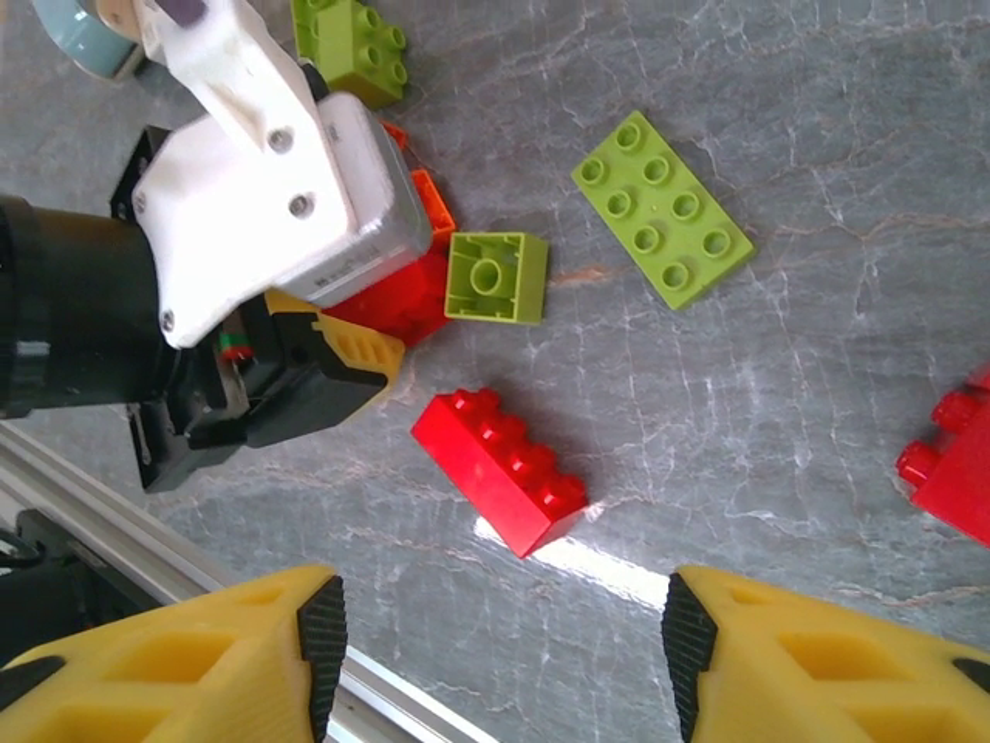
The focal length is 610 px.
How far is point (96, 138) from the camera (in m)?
0.416
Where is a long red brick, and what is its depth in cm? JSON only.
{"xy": [498, 469], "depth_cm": 20.7}
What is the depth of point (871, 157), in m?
0.177
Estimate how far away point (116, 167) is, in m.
0.402
